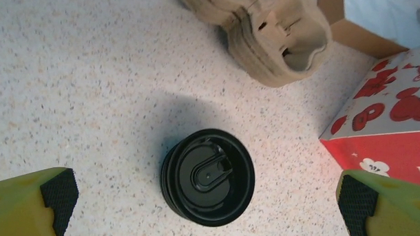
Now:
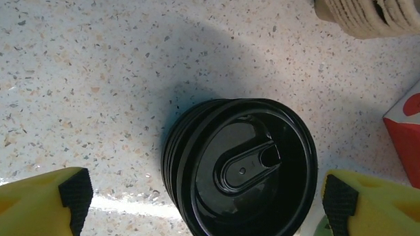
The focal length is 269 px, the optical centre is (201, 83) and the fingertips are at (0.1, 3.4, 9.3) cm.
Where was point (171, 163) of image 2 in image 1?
[164, 180]
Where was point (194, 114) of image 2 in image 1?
[176, 147]
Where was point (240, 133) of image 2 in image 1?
[204, 153]
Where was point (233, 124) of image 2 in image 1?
[198, 147]
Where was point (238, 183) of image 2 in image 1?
[207, 183]
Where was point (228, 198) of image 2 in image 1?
[204, 195]
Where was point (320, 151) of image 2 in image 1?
[275, 169]
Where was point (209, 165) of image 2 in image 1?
[187, 174]
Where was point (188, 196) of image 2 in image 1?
[177, 194]
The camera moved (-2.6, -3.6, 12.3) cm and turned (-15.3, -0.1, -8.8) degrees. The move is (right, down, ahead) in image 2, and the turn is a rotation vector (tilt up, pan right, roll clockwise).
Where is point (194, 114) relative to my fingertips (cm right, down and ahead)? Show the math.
Same point in image 1: (176, 147)
Lens distortion: small
With the camera's turn undone = (176, 147) rotated by (15.3, 0.1, 8.8) degrees = (173, 70)
Disparity in y = 70 − 114 = -44 px
Pixels from centre = 70 − 83 = -13 px
Depth = (focal length × move down − pixels from centre × move ahead) / disparity = (269 × (-3.6) − (-13) × 12.3) / (-44) = (-968.4 − (-159.9)) / (-44) = -808.5 / (-44) = 18.4 cm
Right of the camera = (x − centre x) × depth / focal length = (194 − 201) × 18.4 / 269 = -0.5 cm
Down from the camera = (y − centre y) × depth / focal length = (114 − 83) × 18.4 / 269 = 2.1 cm
Offset = (right, down, depth) − fingertips = (-0.5, 2.1, 18.4) − (0.1, 3.4, 9.3) = (-0.6, -1.3, 9.1) cm
Is that point where the fingertips would close? no
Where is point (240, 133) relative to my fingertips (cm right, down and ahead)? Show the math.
Same point in image 1: (204, 153)
Lens distortion: small
With the camera's turn undone = (204, 153) rotated by (15.3, 0.1, 8.8) degrees = (199, 80)
Disparity in y = 80 − 133 = -53 px
Pixels from centre = 80 − 83 = -3 px
Depth = (focal length × move down − pixels from centre × move ahead) / disparity = (269 × (-3.6) − (-3) × 12.3) / (-53) = (-968.4 − (-36.9)) / (-53) = -931.5 / (-53) = 17.6 cm
Right of the camera = (x − centre x) × depth / focal length = (240 − 201) × 17.6 / 269 = 2.6 cm
Down from the camera = (y − centre y) × depth / focal length = (133 − 83) × 17.6 / 269 = 3.3 cm
Offset = (right, down, depth) − fingertips = (2.6, 3.3, 17.6) − (0.1, 3.4, 9.3) = (2.5, -0.1, 8.3) cm
Is that point where the fingertips would close? no
